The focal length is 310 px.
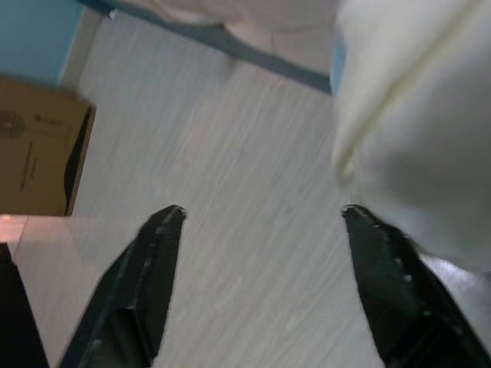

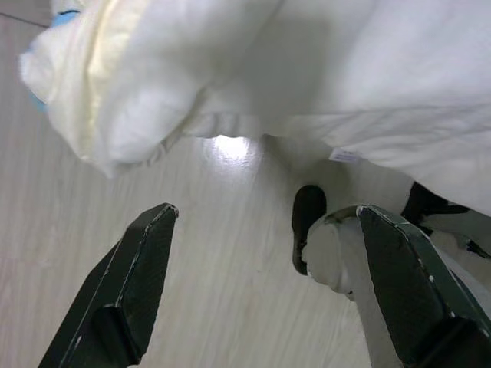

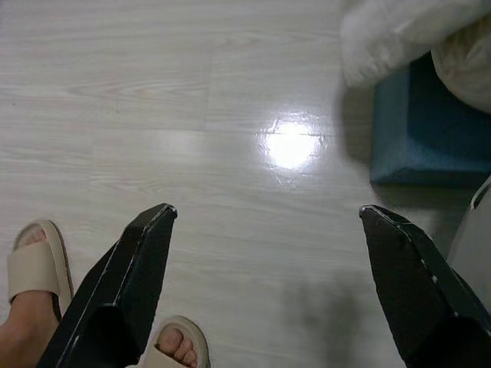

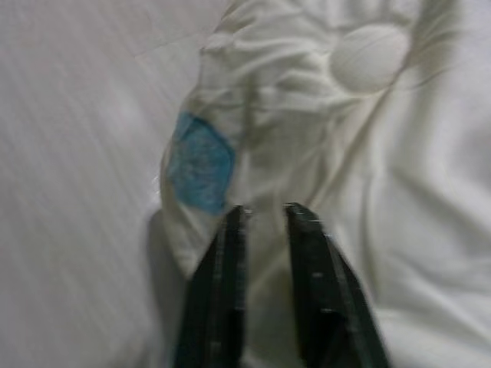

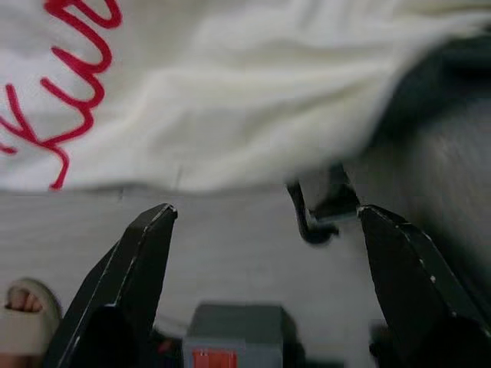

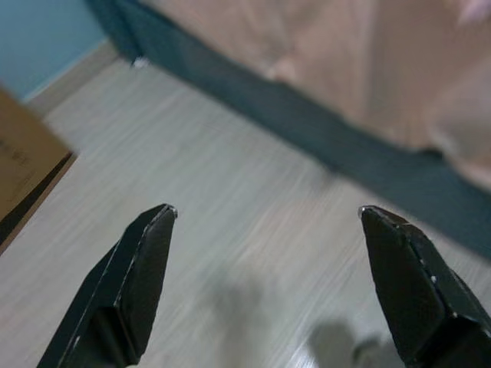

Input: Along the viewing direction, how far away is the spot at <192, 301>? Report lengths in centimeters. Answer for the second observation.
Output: approx. 74.2 cm
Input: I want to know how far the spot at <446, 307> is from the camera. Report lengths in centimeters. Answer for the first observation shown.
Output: approx. 6.5 cm
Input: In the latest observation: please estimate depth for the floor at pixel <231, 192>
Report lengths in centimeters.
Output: approx. 72.1 cm
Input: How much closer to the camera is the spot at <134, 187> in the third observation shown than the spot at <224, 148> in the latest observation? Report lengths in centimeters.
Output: 20.4 cm
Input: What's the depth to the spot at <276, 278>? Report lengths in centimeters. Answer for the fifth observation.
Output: approx. 60.6 cm
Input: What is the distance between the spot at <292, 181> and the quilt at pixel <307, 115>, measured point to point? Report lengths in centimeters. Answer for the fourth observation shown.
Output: approx. 3.5 cm
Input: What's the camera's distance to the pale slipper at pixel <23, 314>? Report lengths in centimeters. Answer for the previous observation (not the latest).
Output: approx. 62.0 cm
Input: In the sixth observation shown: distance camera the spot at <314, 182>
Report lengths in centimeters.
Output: approx. 70.2 cm
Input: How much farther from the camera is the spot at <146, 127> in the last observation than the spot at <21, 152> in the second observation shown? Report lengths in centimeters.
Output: 17.3 cm
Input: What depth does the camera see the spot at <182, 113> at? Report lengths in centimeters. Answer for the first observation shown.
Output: approx. 80.1 cm
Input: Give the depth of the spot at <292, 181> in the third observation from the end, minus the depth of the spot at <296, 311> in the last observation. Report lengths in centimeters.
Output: -43.4 cm
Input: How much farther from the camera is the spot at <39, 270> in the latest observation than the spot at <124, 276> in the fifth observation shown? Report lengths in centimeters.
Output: 60.9 cm
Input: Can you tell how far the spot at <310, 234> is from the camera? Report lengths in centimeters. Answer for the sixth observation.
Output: approx. 64.9 cm
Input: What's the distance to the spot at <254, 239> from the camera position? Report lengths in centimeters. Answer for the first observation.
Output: approx. 61.4 cm
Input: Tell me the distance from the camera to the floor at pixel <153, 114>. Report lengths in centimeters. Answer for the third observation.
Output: approx. 60.9 cm
